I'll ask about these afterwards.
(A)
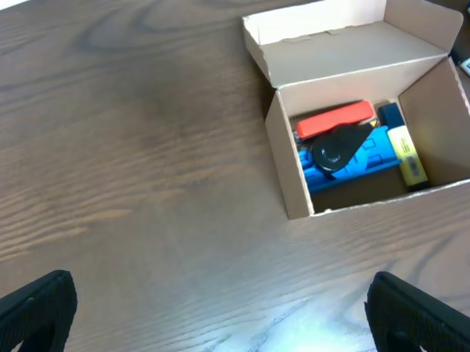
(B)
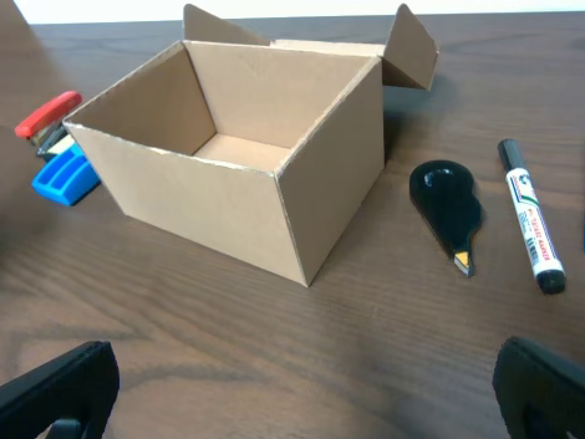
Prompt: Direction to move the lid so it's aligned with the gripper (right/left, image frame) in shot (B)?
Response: Left

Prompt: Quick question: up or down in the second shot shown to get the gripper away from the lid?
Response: Down

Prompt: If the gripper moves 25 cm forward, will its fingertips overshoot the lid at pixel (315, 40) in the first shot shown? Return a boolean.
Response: False

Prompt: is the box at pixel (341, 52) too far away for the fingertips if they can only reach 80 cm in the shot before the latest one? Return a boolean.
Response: False

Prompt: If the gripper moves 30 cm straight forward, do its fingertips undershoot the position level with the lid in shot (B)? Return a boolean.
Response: False

